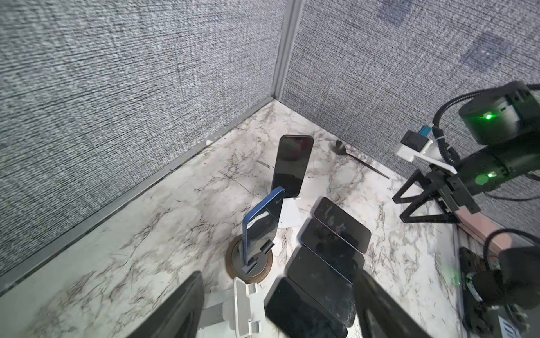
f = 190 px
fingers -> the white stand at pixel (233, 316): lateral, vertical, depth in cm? left by 5.6 centimeters, then down by 17.6 centimeters, then forward by 8.1 centimeters
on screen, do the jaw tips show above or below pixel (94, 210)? below
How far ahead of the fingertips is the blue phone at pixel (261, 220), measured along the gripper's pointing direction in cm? 13.5 centimeters
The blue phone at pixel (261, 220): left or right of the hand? left
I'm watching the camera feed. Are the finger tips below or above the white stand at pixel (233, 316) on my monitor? above
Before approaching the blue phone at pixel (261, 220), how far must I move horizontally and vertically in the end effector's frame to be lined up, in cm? left by 1.9 centimeters, then down by 7.4 centimeters
